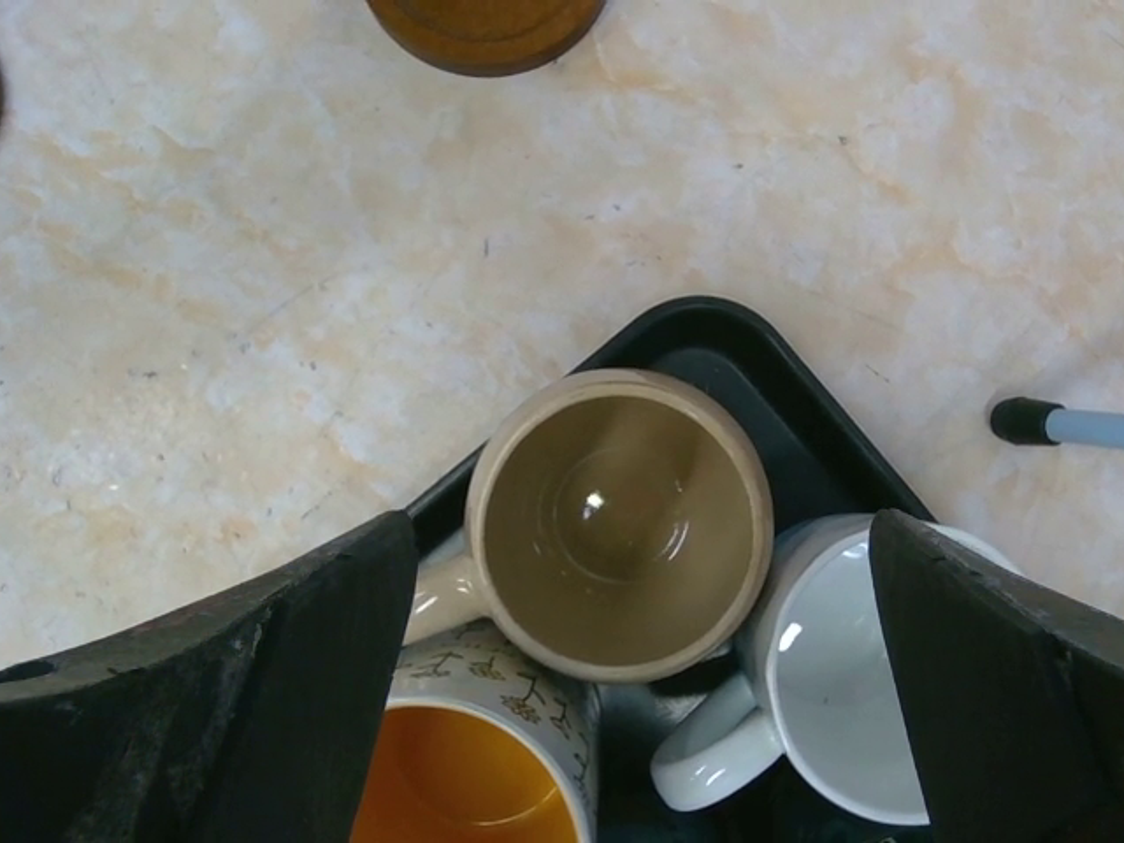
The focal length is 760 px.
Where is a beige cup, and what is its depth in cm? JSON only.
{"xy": [613, 561], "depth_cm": 29.7}
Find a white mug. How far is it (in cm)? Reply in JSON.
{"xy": [808, 703], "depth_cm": 23.1}
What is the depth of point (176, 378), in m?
0.301
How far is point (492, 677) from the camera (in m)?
0.208
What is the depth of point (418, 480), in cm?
30.4
